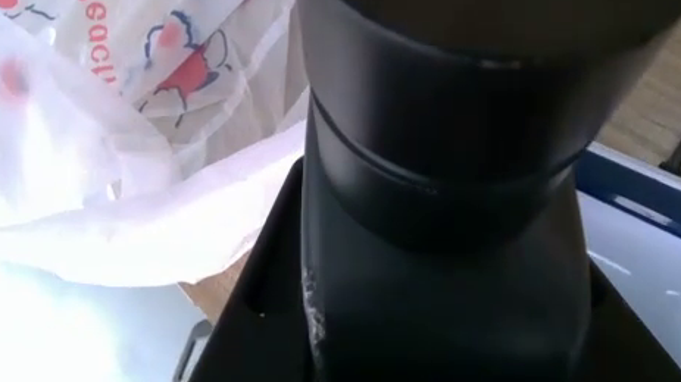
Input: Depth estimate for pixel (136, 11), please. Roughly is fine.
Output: 301 mm
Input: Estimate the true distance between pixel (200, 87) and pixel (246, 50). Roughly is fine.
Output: 38 mm
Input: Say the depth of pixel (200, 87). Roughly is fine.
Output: 306 mm
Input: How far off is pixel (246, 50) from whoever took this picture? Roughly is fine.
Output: 300 mm
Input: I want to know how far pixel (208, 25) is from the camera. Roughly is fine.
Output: 311 mm
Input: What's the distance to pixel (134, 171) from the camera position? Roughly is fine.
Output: 295 mm
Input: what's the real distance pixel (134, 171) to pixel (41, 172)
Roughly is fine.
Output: 48 mm
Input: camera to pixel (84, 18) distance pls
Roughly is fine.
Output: 284 mm
